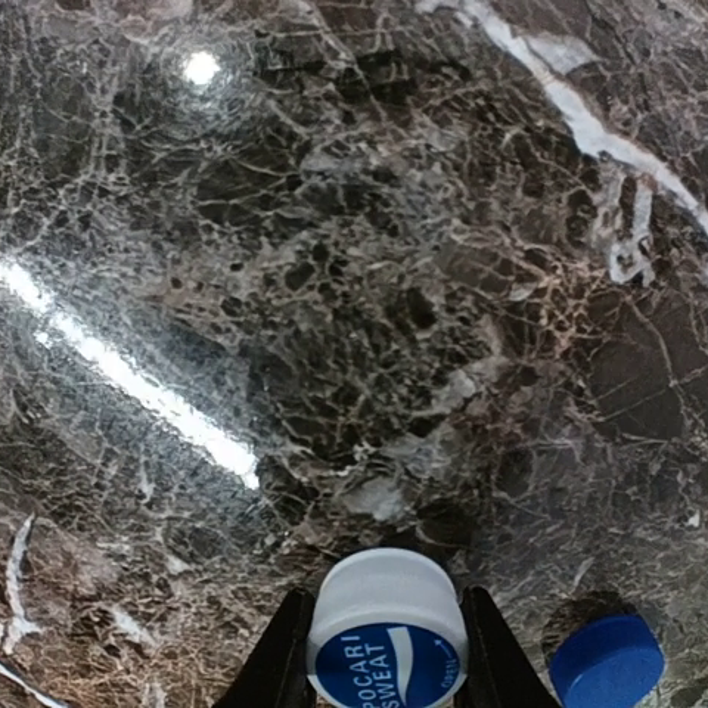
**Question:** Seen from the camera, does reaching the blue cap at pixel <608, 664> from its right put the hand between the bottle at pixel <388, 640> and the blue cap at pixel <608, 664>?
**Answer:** No.

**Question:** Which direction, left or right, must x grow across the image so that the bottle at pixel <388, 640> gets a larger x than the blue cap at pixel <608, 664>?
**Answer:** Left.

